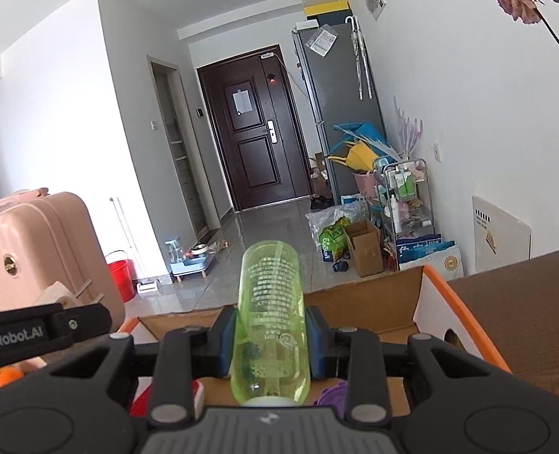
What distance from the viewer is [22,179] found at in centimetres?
259.4

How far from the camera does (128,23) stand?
101.90 inches

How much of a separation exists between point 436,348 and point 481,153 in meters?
1.229

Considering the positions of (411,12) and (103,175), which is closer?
(411,12)

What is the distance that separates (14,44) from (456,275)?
404.4 cm

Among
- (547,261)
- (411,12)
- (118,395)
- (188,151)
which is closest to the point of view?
(118,395)

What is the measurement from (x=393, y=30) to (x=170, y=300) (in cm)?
240.7

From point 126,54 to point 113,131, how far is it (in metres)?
0.804

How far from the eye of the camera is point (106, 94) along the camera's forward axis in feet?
7.637

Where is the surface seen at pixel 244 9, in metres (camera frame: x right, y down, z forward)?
(-0.434, -2.795, 3.715)

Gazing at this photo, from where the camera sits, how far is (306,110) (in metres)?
4.335

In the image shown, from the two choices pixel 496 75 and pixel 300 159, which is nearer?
pixel 496 75

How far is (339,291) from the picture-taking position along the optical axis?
0.334 m

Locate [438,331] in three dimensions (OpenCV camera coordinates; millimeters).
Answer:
(144, 94, 274)

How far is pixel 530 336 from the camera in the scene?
0.257 metres

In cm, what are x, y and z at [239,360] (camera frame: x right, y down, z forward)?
(-1.4, 4.7, 11.2)

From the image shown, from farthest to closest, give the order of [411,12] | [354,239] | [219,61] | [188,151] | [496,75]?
[219,61]
[188,151]
[354,239]
[411,12]
[496,75]

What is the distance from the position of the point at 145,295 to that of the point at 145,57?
229.9 cm

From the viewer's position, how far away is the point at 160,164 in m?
2.997

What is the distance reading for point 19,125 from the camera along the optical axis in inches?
96.08

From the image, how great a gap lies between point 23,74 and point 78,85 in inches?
30.65

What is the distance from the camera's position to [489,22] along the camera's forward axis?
2.333 feet

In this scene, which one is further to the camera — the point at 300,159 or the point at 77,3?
the point at 300,159
